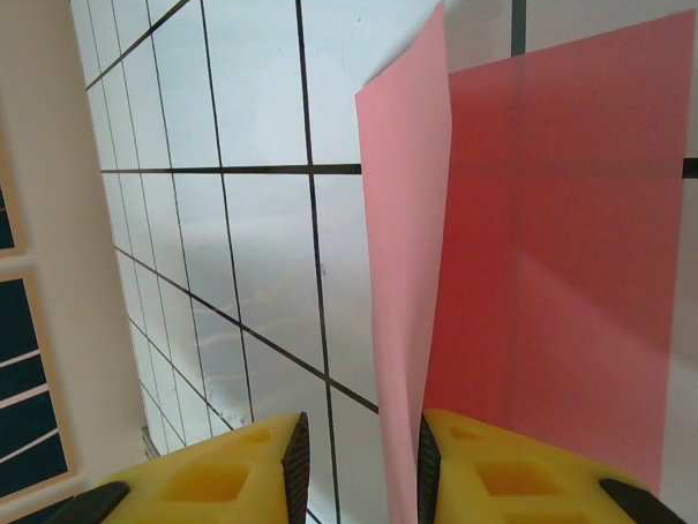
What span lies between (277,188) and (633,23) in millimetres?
162

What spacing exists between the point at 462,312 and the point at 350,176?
6.8 cm

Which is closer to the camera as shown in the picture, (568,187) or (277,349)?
(568,187)

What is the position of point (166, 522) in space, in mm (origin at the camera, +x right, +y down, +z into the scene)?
(-23, 33, 58)

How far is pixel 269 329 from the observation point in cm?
26.3

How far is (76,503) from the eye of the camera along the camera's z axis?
0.060 metres

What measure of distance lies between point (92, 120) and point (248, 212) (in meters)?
0.444

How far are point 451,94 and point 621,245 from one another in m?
0.062

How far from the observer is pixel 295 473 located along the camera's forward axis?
0.079 m

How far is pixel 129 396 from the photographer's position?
714mm

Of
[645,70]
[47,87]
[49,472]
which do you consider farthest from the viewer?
[49,472]

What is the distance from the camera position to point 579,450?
12.0cm

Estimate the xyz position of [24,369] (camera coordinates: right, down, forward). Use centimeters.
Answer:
(-45.2, 15.0, 62.8)

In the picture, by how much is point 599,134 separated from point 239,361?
0.269 m

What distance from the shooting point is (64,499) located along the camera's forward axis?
0.689 meters

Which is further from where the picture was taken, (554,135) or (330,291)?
(330,291)

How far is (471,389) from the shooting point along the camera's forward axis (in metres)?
0.146

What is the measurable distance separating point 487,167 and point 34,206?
2.184ft

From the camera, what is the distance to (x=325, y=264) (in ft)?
0.663

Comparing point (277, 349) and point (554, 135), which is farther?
point (277, 349)

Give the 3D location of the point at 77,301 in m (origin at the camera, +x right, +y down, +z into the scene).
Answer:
(-0.389, 0.057, 0.649)

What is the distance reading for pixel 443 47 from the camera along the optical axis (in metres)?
0.124

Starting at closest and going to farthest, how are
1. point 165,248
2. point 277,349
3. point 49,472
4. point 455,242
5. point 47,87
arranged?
point 455,242 → point 277,349 → point 165,248 → point 47,87 → point 49,472
